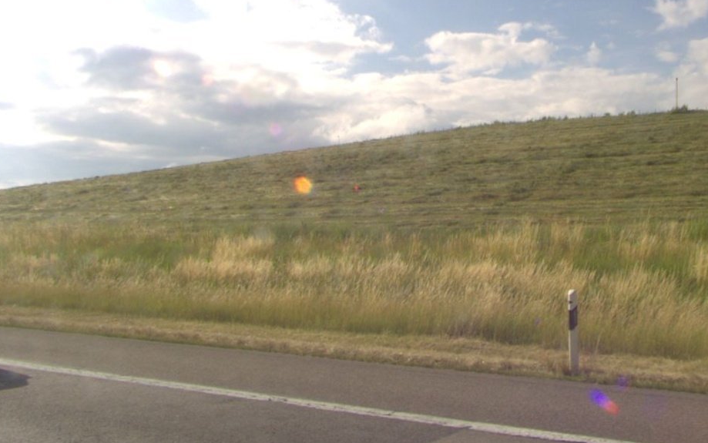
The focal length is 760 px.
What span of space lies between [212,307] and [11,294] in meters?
8.27

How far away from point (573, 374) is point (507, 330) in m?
3.82

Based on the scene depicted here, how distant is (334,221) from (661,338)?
27918mm

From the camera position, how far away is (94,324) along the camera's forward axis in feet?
51.3

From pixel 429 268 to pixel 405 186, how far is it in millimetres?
25211

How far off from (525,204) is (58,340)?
85.5 ft

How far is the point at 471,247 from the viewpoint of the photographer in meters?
23.3

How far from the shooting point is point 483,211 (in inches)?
1384

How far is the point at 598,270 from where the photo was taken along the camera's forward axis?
785 inches

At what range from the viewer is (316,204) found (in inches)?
1783

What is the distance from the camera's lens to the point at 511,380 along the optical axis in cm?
906

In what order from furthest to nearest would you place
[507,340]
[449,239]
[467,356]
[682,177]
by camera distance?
[682,177] → [449,239] → [507,340] → [467,356]

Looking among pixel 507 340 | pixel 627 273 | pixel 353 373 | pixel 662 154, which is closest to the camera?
pixel 353 373

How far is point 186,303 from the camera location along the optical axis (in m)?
18.6

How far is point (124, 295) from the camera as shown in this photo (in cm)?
2011

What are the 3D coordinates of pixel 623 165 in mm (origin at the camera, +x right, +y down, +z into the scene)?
(16638, -3370, 45254)

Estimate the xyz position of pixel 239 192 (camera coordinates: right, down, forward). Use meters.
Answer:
(-8.29, -2.02, 57.40)

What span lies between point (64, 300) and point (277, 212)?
23.9 metres

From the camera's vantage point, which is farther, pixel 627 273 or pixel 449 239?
pixel 449 239

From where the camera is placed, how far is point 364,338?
1397 centimetres

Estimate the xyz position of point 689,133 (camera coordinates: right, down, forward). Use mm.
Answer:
(26727, -6736, 57872)

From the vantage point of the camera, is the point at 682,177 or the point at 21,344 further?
the point at 682,177
